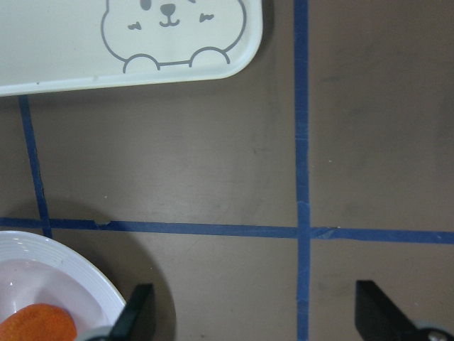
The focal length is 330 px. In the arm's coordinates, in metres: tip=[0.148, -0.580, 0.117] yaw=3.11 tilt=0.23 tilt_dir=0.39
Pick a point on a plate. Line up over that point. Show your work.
Plate: at (65, 45)
Spot straight below the gripper: (272, 216)
Error right in the picture: about -0.169 m
Error up in the picture: about 0.141 m
Picture right, in the arm's axes = (cos(yaw), sin(yaw)) = (cos(3.11), sin(3.11)) = (-1.000, 0.032)
Picture up, in the arm's axes = (-sin(yaw), cos(yaw)) = (-0.032, -1.000)
Move = error right * picture right + error up * picture up = -0.169 * (-1.000, 0.032) + 0.141 * (-0.032, -1.000) = (0.164, -0.146) m
New position = tip + move = (0.148, -0.580) + (0.164, -0.146) = (0.312, -0.726) m
Length of the move = sqrt(0.164^2 + (-0.146)^2) = 0.220 m
Lined up before the move (within 0.02 m)? 0.220 >= 0.02, so no
